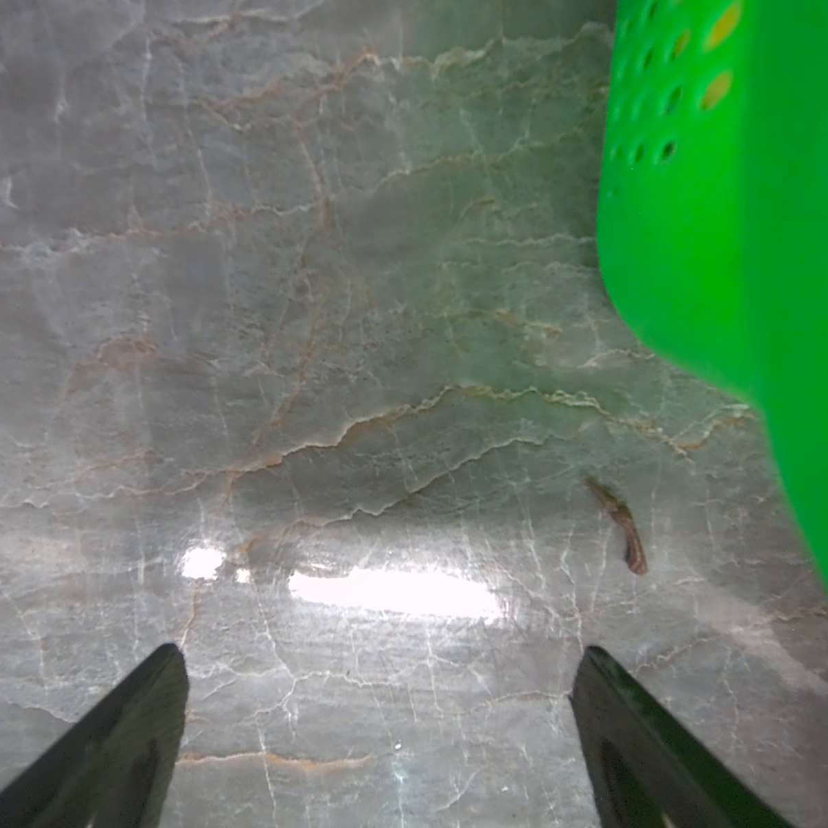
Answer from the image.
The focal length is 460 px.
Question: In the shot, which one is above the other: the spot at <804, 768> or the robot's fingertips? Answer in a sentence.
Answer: In the shot, the robot's fingertips are above the spot at <804, 768>.

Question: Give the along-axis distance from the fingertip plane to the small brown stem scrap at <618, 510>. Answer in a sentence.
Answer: The small brown stem scrap at <618, 510> is 1.7 in ahead.

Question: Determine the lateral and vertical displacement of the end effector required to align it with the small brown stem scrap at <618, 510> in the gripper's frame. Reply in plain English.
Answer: Needs 2.8 in to the right and 0.2 in up to point at the small brown stem scrap at <618, 510>.

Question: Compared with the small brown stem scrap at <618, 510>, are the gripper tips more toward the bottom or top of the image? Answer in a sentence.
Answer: The gripper tips are closer to the bottom edge than the small brown stem scrap at <618, 510>.

